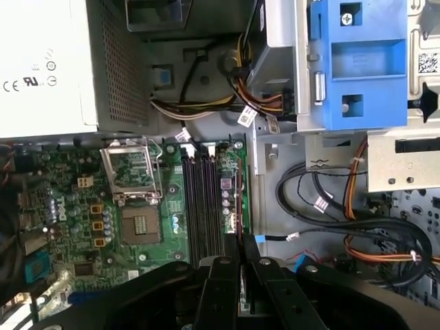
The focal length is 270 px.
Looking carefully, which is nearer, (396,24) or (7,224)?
(396,24)

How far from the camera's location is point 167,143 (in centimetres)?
28.7

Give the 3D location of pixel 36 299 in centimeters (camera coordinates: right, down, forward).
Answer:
(-20.6, 14.6, 29.9)

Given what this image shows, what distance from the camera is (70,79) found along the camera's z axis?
0.461ft

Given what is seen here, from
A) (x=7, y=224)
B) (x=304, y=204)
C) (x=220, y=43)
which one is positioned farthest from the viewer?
(x=304, y=204)

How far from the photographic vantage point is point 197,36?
0.282 metres

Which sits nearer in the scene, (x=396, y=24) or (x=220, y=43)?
(x=396, y=24)

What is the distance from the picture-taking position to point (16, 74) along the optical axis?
0.458ft

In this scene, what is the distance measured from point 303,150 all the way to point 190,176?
0.420ft

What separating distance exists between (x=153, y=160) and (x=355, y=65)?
0.200 meters

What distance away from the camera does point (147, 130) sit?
248mm

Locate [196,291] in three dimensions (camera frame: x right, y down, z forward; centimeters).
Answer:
(-1.0, 4.9, 10.7)

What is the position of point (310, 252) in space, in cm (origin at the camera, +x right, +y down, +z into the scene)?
(10.4, 9.6, 31.0)

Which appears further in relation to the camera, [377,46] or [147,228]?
[147,228]

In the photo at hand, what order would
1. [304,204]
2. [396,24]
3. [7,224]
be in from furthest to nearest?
[304,204]
[7,224]
[396,24]

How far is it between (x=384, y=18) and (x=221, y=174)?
0.194 meters

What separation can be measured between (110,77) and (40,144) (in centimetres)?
17.7

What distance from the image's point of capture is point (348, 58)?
13.6 centimetres

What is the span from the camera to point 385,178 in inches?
5.76

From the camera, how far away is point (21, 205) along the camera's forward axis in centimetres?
28.9

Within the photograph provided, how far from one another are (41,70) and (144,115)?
0.107 m

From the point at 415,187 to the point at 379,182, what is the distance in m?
0.020

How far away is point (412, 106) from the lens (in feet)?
0.471
